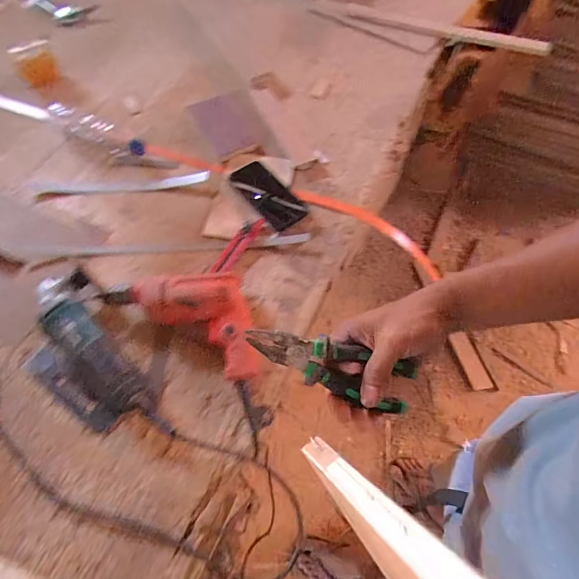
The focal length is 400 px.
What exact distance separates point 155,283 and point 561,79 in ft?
5.725

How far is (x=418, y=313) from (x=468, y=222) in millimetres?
1555

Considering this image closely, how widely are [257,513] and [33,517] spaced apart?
743 mm

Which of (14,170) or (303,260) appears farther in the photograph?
(14,170)

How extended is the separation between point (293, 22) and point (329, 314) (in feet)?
3.028

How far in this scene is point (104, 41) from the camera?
3.662 feet

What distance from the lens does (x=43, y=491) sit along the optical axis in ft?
1.688

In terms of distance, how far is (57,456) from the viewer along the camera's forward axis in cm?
53.8

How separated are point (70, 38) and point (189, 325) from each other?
3.394 ft

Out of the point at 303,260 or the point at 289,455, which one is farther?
the point at 289,455

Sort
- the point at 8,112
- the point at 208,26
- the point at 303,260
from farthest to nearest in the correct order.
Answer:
the point at 208,26
the point at 8,112
the point at 303,260

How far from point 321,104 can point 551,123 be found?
1250 mm

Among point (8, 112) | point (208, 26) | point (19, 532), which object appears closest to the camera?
point (19, 532)

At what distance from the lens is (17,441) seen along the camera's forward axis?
0.551 m

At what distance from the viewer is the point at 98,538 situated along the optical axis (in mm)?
490

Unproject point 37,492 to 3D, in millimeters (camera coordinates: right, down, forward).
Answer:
(-328, 263, 514)

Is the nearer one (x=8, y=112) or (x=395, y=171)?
(x=8, y=112)

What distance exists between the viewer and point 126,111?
34.77 inches

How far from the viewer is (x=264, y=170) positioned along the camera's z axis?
0.759 metres

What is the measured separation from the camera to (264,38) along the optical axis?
1.151 metres

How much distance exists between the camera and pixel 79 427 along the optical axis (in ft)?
1.821

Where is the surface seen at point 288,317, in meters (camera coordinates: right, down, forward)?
(-0.002, 0.044, 0.632)

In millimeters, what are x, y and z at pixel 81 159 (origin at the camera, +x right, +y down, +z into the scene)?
(-429, -269, 817)
